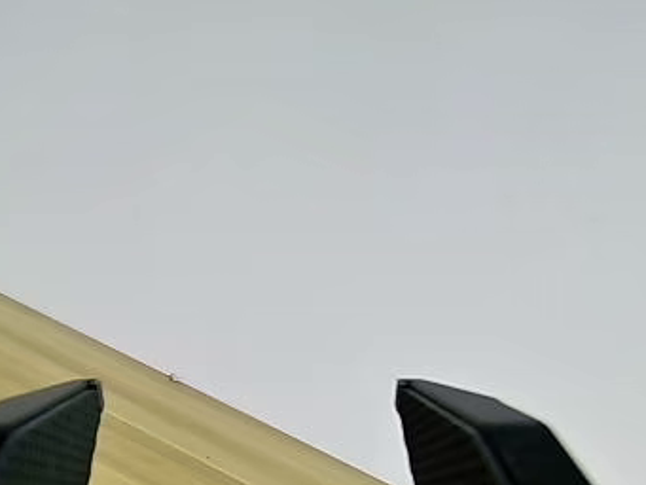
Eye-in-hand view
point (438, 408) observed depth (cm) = 8.2
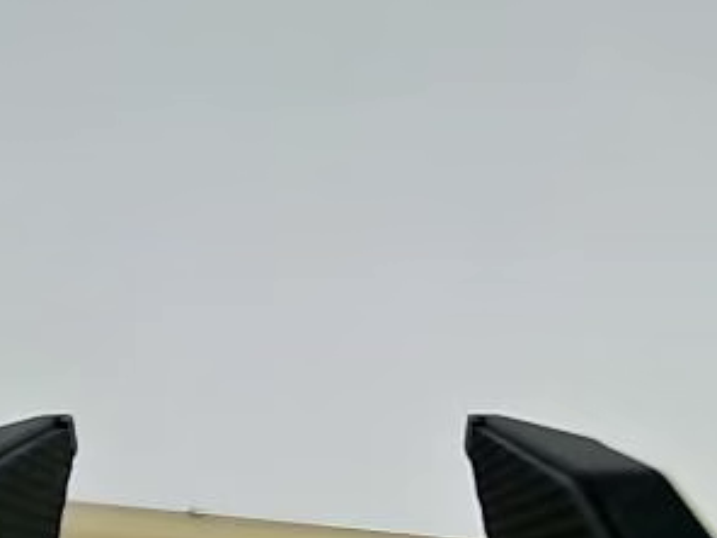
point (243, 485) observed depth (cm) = 62.9
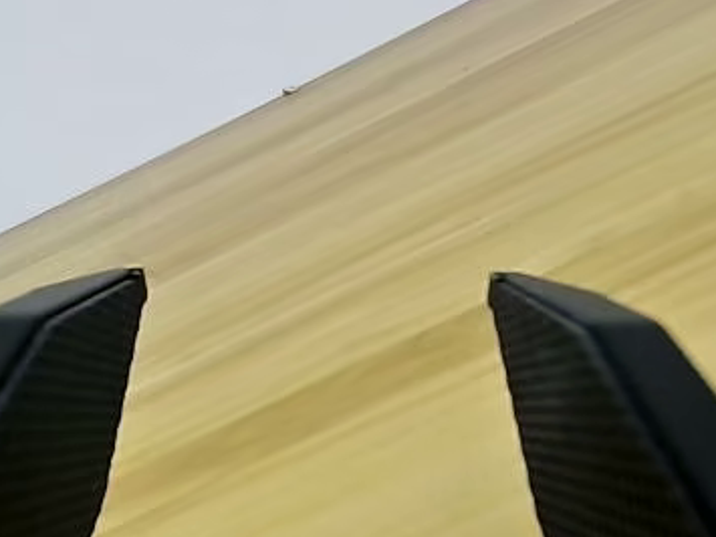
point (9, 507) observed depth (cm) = 6.0
